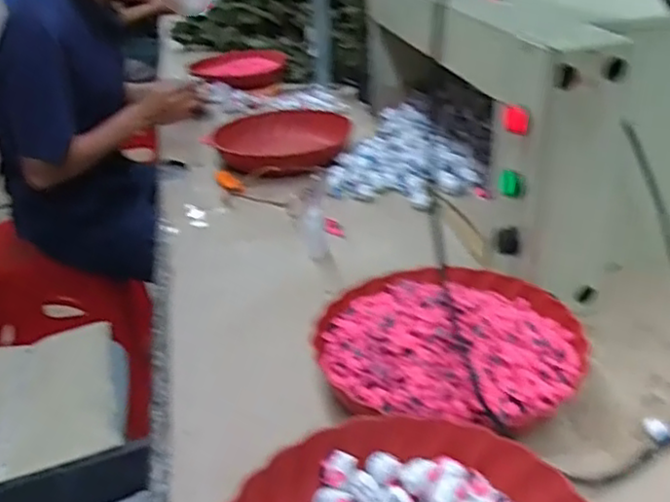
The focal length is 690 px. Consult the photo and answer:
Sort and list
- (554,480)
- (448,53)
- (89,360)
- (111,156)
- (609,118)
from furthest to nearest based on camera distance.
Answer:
(111,156) → (89,360) → (448,53) → (609,118) → (554,480)

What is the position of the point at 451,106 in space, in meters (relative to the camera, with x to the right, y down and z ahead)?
(0.202, -0.252, 1.208)

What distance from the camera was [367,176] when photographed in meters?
1.08

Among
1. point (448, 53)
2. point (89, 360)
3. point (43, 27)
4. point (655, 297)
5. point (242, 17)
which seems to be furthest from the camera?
point (242, 17)

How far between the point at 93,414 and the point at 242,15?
140.3 centimetres

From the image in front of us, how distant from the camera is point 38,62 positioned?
49.43 inches

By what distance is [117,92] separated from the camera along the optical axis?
1.45 metres

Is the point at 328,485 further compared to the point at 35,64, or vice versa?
the point at 35,64

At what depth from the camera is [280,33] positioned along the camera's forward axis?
6.523 ft

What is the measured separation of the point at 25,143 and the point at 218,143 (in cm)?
42.4

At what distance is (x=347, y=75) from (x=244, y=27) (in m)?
0.58

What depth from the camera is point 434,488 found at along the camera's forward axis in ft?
1.60

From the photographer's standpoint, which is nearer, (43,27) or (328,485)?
(328,485)

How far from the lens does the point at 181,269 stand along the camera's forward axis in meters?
0.89

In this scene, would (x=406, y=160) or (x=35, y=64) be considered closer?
(x=406, y=160)

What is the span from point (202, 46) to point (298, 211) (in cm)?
140.8

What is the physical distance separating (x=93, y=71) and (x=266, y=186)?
0.45m

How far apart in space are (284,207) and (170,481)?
0.53m

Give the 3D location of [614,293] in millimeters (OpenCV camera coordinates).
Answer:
(297, 45, 737)

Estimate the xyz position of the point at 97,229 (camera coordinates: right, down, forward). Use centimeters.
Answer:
(-54.0, -5.0, 158.3)

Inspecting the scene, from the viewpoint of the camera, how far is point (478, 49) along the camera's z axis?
743 millimetres

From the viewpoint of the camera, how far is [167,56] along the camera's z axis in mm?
2291

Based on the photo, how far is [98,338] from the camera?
112.1cm
